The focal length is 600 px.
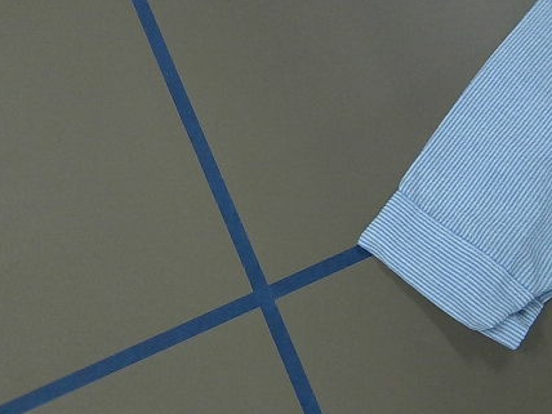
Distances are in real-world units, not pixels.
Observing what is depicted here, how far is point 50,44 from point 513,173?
1.069 ft

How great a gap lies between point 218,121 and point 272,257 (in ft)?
0.323

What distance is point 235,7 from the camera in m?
0.419

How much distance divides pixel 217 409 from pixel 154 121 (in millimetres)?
189

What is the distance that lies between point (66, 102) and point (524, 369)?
1.128ft

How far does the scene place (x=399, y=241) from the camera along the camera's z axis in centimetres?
37.7

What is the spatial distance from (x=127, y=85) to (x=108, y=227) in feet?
0.320

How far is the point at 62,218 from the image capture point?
39.9cm

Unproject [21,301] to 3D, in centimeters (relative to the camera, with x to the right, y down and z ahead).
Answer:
(-16.1, 5.9, 39.2)

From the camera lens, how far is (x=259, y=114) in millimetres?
404

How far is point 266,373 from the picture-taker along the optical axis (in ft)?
1.226

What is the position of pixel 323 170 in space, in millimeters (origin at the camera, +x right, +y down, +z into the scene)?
(31, -24, 394)

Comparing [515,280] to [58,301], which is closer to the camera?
[515,280]

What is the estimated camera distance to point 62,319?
0.388 m

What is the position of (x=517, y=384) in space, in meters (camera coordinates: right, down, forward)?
(0.148, 0.109, 0.363)

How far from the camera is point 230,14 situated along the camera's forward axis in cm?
41.8

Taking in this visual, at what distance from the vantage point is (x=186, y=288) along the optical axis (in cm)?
38.6

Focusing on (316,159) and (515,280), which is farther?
(316,159)

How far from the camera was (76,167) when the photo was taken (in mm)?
405

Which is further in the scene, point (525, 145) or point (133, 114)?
point (133, 114)

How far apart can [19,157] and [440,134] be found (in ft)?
0.918
